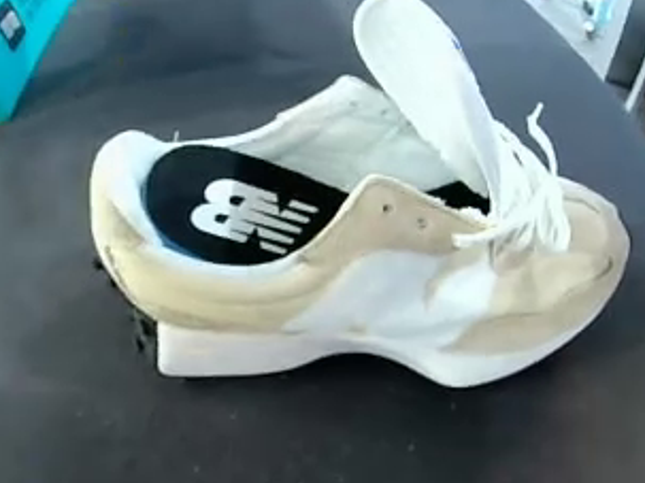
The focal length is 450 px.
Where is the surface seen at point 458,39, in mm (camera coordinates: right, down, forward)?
(155, -220, 437)

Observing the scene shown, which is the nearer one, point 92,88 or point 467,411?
point 467,411

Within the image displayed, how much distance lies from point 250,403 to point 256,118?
0.22 meters

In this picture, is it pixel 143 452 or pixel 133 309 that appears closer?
pixel 143 452

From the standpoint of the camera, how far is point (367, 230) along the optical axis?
6.30 inches

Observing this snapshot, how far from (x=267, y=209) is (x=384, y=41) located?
89mm

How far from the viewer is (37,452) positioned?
0.19 m

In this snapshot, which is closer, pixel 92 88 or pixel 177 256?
pixel 177 256

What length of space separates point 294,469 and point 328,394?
42 millimetres

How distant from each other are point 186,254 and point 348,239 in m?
0.06

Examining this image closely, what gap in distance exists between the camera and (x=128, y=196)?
15.7cm

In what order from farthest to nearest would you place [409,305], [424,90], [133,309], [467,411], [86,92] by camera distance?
[86,92], [133,309], [467,411], [409,305], [424,90]

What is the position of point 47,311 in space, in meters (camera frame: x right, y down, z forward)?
(-0.172, 0.039, 0.244)

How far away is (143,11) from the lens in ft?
1.59

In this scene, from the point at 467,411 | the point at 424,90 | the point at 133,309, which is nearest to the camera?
the point at 424,90

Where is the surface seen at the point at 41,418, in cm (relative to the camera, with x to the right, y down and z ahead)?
(-15.7, 9.6, 20.3)

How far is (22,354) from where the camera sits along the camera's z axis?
0.23 metres

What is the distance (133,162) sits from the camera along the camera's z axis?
0.535 feet

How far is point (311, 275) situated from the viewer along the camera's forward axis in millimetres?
165

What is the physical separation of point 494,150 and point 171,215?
124 millimetres

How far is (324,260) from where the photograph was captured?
0.16m

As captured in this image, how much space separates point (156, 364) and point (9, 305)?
0.12m

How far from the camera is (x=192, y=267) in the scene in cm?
16.3
